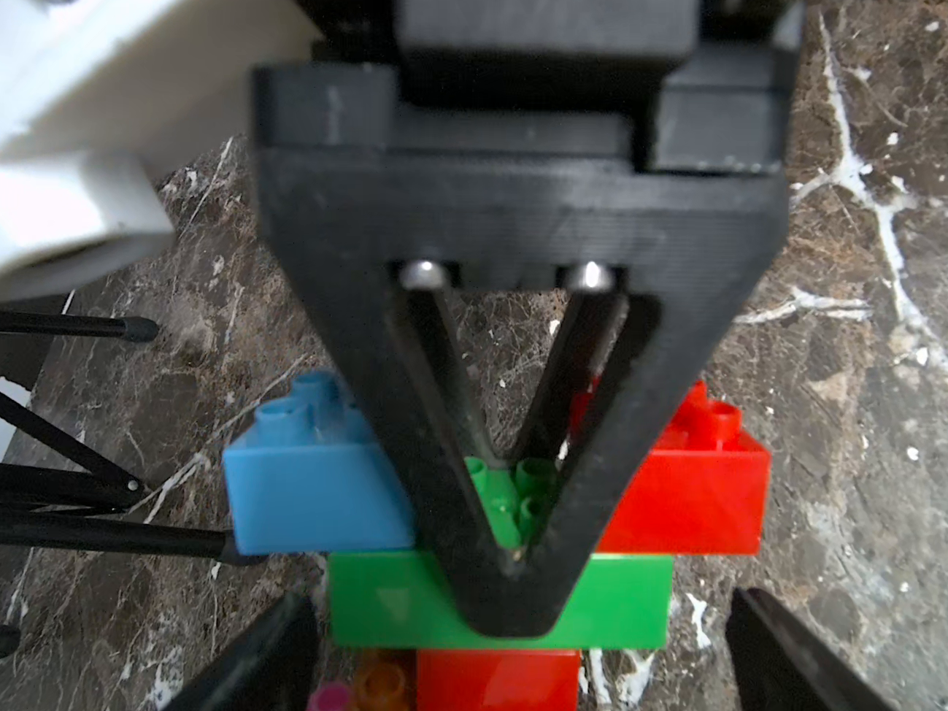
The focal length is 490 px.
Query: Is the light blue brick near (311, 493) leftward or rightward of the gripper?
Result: left
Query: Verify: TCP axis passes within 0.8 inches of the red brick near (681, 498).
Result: Nope.
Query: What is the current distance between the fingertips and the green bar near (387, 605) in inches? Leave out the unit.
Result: 0.9
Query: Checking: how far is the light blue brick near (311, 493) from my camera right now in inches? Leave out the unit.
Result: 3.3
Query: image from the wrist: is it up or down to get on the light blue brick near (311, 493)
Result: up
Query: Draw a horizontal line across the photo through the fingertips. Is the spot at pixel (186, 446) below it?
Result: Nope.
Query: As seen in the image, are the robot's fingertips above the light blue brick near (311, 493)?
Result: Nope.
